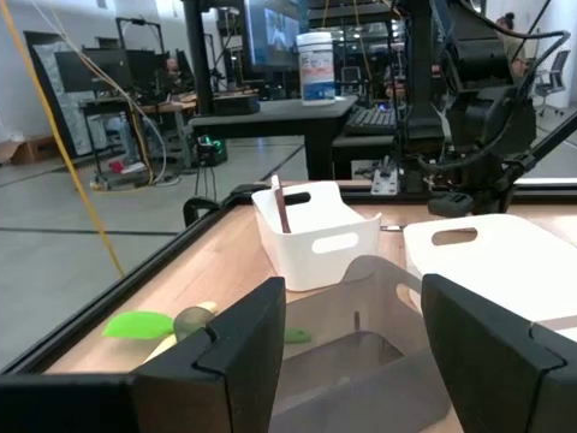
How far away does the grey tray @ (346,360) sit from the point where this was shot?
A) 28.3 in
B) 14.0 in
B)
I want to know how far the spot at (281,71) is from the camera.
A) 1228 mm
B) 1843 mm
A)
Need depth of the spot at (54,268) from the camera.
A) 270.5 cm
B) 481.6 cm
A)
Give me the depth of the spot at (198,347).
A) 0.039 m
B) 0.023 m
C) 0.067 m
C)
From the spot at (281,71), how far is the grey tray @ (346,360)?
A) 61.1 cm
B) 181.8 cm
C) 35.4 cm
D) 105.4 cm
D)
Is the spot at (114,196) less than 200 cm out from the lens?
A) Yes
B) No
B)
